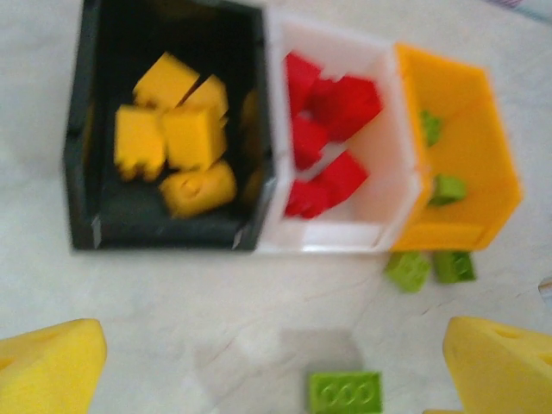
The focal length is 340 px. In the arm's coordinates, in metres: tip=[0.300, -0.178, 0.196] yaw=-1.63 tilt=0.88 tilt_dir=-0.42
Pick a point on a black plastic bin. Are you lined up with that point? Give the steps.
Black plastic bin: at (216, 36)
Going straight down, the gripper lands at: (177, 334)
Gap right in the image ≈ 0.002 m
Gap up in the image ≈ 0.222 m
Image right, in the arm's axes = (cos(yaw), sin(yaw)) = (cos(-1.63), sin(-1.63)) = (-0.059, -0.998)
Image up, in the arm's axes = (-sin(yaw), cos(yaw)) = (0.998, -0.059)
Move = gap right × image right + gap up × image up = 0.002 × (-0.059, -0.998) + 0.222 × (0.998, -0.059) = (0.221, -0.015) m
New position = tip + move = (0.300, -0.178) + (0.221, -0.015) = (0.521, -0.193) m
Distance to move = √(0.221² + (-0.015)²) = 0.222 m
Lined up (within 0.02 m)? 0.222 ≥ 0.02, so no
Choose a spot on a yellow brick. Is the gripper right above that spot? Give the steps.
Yellow brick: at (139, 138)
Going straight down, the gripper lands at: (177, 334)
Gap right in the image ≈ -0.043 m
Gap up in the image ≈ 0.130 m
Image right, in the arm's axes = (cos(yaw), sin(yaw)) = (cos(-1.63), sin(-1.63)) = (-0.059, -0.998)
Image up, in the arm's axes = (-sin(yaw), cos(yaw)) = (0.998, -0.059)
Move = gap right × image right + gap up × image up = -0.043 × (-0.059, -0.998) + 0.130 × (0.998, -0.059) = (0.132, 0.035) m
New position = tip + move = (0.300, -0.178) + (0.132, 0.035) = (0.432, -0.143) m
Distance to move = √(0.132² + 0.035²) = 0.137 m
Lined up (within 0.02 m)? 0.137 ≥ 0.02, so no
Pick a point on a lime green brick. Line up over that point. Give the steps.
Lime green brick: at (338, 392)
Going straight down, the gripper lands at: (177, 334)
Gap right in the image ≈ 0.124 m
Gap up in the image ≈ -0.044 m
Image right, in the arm's axes = (cos(yaw), sin(yaw)) = (cos(-1.63), sin(-1.63)) = (-0.059, -0.998)
Image up, in the arm's axes = (-sin(yaw), cos(yaw)) = (0.998, -0.059)
Move = gap right × image right + gap up × image up = 0.124 × (-0.059, -0.998) + (-0.044) × (0.998, -0.059) = (-0.051, -0.121) m
New position = tip + move = (0.300, -0.178) + (-0.051, -0.121) = (0.249, -0.299) m
Distance to move = √((-0.051)² + (-0.121)²) = 0.131 m
Lined up already (within 0.02 m)? 0.131 ≥ 0.02, so no
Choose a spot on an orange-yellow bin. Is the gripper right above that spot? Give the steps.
Orange-yellow bin: at (451, 90)
Going straight down, the gripper lands at: (177, 334)
Gap right in the image ≈ 0.247 m
Gap up in the image ≈ 0.235 m
Image right, in the arm's axes = (cos(yaw), sin(yaw)) = (cos(-1.63), sin(-1.63)) = (-0.059, -0.998)
Image up, in the arm's axes = (-sin(yaw), cos(yaw)) = (0.998, -0.059)
Move = gap right × image right + gap up × image up = 0.247 × (-0.059, -0.998) + 0.235 × (0.998, -0.059) = (0.220, -0.260) m
New position = tip + move = (0.300, -0.178) + (0.220, -0.260) = (0.520, -0.438) m
Distance to move = √(0.220² + (-0.260)²) = 0.341 m
Lined up (within 0.02 m)? 0.341 ≥ 0.02, so no
